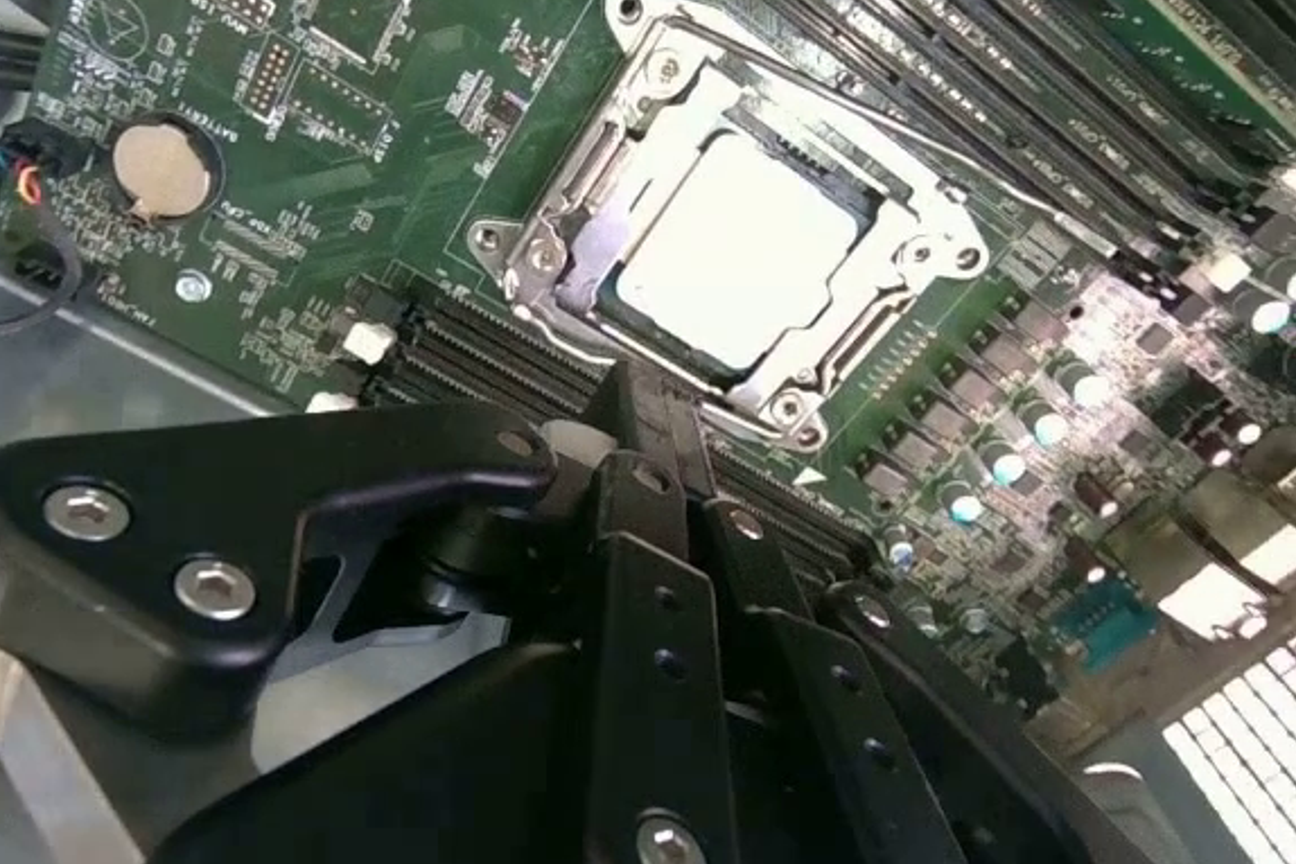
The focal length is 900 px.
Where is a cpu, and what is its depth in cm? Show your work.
Pixel: (748, 244)
Edges: (680, 338), (801, 178)
Size in pixels = sqrt((801 - 680)^2 + (338 - 178)^2) = 201 px
Actual size ≈ 4.3 cm
Distance from the camera = focal length * actual size / size in pixels = 900 * 4.3 / 201 = 19.3 cm
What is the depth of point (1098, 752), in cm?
24.7
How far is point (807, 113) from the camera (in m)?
0.187
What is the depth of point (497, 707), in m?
0.078
